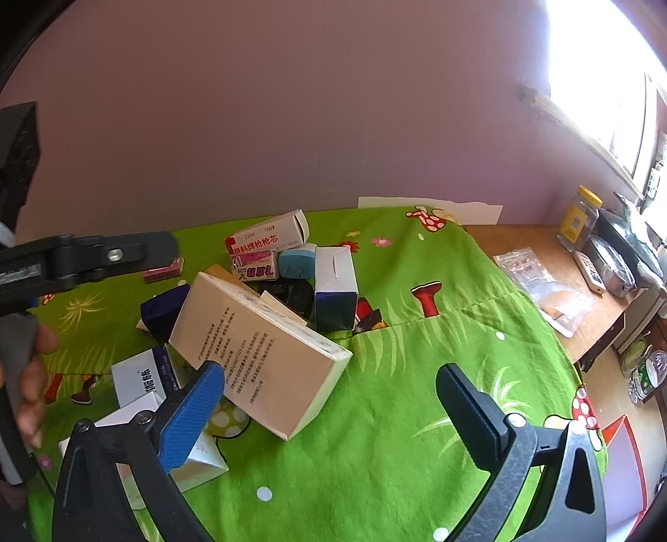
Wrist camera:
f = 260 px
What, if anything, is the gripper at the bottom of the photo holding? The gripper is open and is not holding anything.
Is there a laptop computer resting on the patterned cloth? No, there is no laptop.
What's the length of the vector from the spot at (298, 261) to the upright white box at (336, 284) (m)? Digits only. 0.060
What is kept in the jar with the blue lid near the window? The lid of that jar is yellow, not blue.
